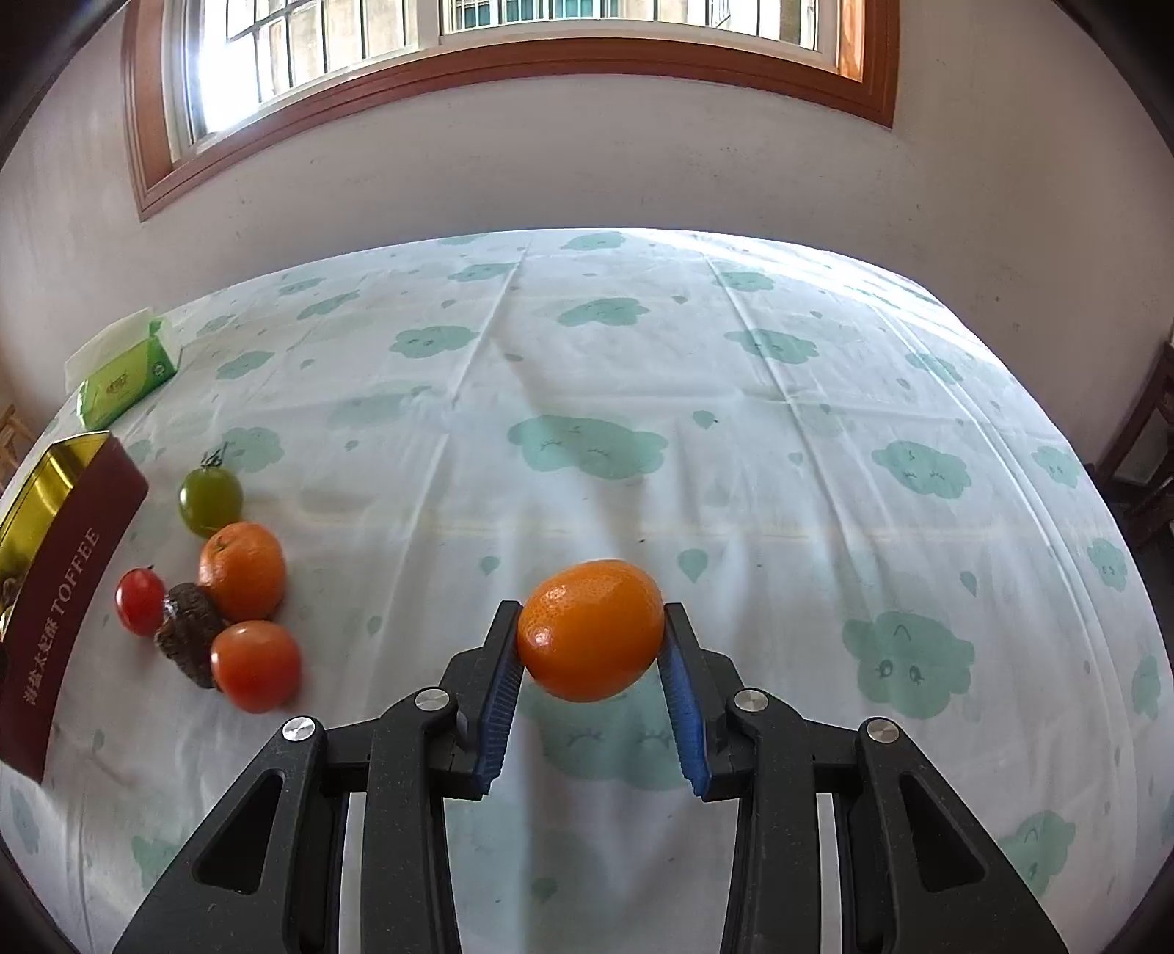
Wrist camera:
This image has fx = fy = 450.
Tell me how wide the small orange fruit near <593, 624> is. Use cm. Round it. Digits only. 3
Checking: how far is the green tomato near <210, 492> from my camera right now, in cm? Round it. Digits only. 15
What is the true 3D distance from the green tomato near <210, 492> to the red tomato near <254, 657>, in cm? Round it. Digits only. 10
